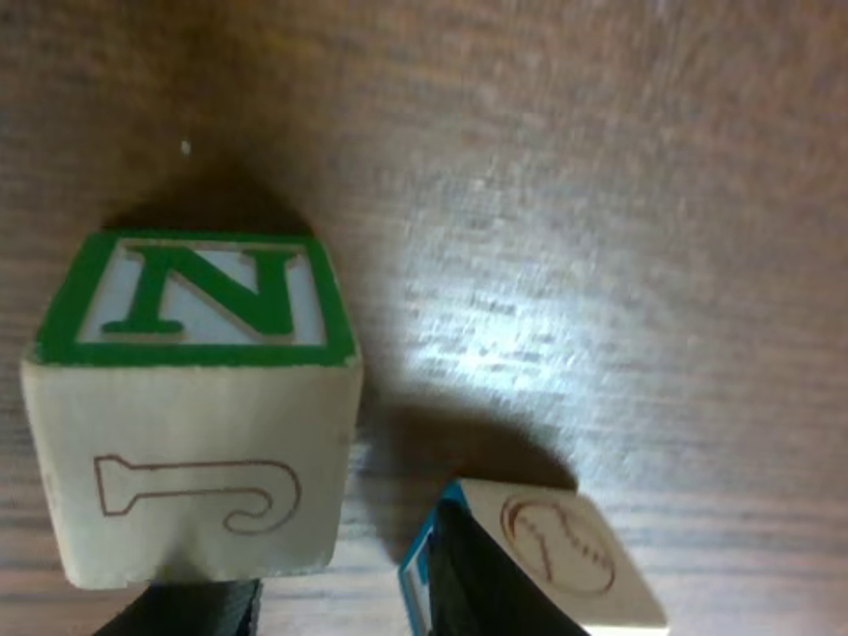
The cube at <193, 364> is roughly 3 cm across.
